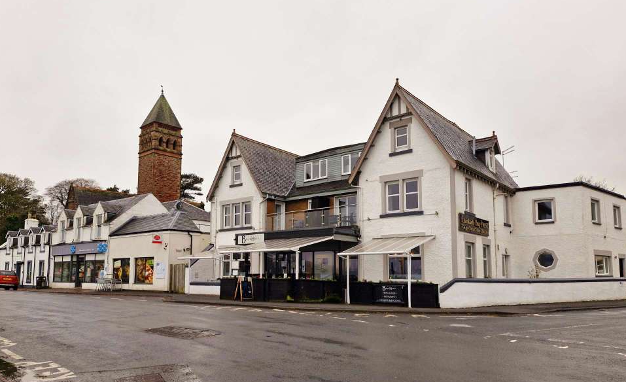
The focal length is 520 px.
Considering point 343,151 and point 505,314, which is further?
point 343,151

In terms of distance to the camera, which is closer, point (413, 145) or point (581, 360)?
point (581, 360)

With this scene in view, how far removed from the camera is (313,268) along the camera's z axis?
30.2 metres

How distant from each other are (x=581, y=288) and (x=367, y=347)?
18.3 metres

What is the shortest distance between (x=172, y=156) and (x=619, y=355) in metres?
59.1

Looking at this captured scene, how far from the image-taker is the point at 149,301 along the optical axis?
86.7 feet

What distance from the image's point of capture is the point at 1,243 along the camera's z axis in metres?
65.4

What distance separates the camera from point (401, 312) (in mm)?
19776

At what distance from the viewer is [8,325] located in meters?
14.8

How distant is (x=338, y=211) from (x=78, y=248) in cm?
2814

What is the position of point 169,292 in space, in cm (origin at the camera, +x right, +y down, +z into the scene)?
(-970, 686, 3506)

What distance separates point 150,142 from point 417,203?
45.4 metres

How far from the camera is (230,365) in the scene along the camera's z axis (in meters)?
8.65

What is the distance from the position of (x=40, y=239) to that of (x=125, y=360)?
5053 cm

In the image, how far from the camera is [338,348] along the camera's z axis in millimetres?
10391

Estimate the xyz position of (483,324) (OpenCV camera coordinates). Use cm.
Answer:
(502, 393, 1530)

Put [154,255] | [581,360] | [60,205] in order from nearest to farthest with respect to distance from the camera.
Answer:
[581,360]
[154,255]
[60,205]

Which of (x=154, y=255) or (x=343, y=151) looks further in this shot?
(x=154, y=255)

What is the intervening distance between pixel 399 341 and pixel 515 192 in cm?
2133

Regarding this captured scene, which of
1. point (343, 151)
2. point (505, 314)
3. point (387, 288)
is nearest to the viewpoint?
point (505, 314)

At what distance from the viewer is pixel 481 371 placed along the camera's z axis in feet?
27.3

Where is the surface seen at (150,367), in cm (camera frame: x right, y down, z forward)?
(-269, 292, 861)

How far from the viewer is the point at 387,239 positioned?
26.0 m
